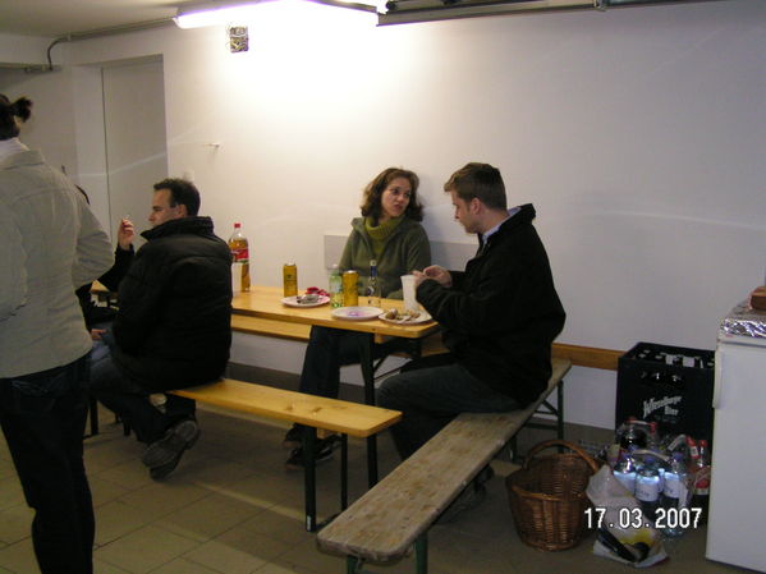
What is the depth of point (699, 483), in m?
3.311
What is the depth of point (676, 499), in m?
3.205
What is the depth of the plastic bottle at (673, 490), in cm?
324.9
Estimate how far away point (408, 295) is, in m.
3.958
